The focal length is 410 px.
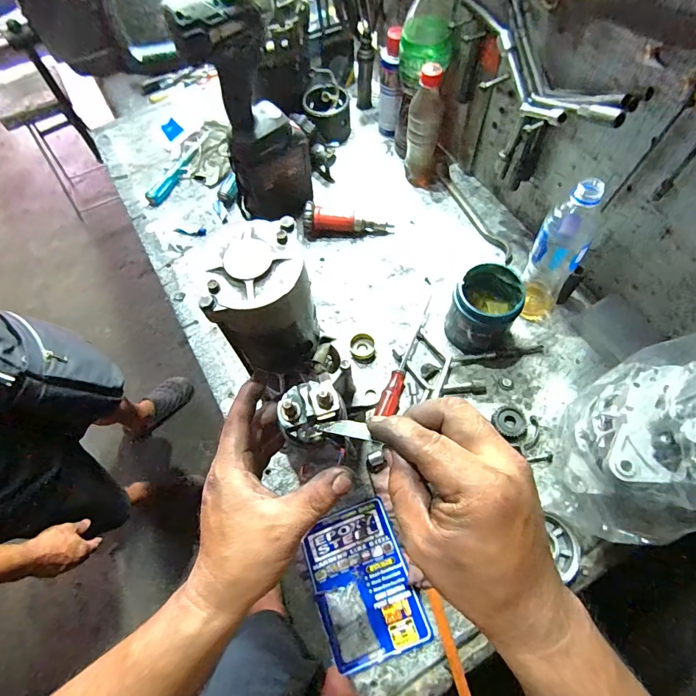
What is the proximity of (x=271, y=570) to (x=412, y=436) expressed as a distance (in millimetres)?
139

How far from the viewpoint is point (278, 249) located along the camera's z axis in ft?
1.022

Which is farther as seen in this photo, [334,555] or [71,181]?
[71,181]

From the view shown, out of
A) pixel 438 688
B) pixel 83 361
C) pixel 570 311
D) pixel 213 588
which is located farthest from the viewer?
pixel 83 361

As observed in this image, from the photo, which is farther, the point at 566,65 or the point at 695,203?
the point at 566,65

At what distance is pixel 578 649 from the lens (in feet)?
0.732

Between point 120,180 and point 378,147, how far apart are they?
513mm

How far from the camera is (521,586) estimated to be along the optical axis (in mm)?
220

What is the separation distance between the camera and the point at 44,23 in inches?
34.95

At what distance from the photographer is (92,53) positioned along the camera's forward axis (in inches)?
38.02

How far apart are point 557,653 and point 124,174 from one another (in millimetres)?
964

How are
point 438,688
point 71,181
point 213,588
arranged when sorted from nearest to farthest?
1. point 213,588
2. point 438,688
3. point 71,181

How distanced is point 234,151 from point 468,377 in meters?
0.480

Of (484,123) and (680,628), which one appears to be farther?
(680,628)

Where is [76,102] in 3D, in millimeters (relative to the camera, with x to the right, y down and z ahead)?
(-1090, -983, 1676)

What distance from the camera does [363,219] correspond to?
70.7 centimetres

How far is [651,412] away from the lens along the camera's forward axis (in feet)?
1.352

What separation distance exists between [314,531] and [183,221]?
59.4cm

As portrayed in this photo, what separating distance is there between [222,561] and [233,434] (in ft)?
0.291

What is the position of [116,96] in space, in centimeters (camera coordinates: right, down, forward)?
(-56.3, -61.2, 101.7)

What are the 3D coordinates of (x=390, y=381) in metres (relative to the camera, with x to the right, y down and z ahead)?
(0.061, 0.048, 0.590)

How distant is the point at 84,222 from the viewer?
192.9 centimetres

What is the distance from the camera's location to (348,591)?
486 mm
